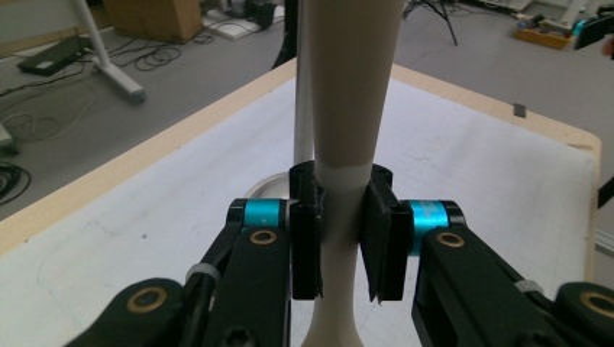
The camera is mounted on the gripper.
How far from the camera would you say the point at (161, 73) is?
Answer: From the viewpoint of this photo, the point at (161, 73) is 1.84m away.
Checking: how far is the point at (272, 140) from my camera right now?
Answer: Measured from the camera, the point at (272, 140) is 0.48m away.
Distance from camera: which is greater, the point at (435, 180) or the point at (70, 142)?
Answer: Comparing how far the point at (435, 180) and the point at (70, 142) are from the camera, the farther is the point at (70, 142).
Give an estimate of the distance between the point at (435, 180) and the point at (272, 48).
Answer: Taking depth into account, the point at (435, 180) and the point at (272, 48) are 1.95m apart.
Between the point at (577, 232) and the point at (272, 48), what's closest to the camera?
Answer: Comparing how far the point at (577, 232) and the point at (272, 48) are from the camera, the nearer is the point at (577, 232).
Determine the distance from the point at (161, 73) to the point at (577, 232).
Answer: Measured in 3D, the distance from the point at (161, 73) to the point at (577, 232) is 1.99m.
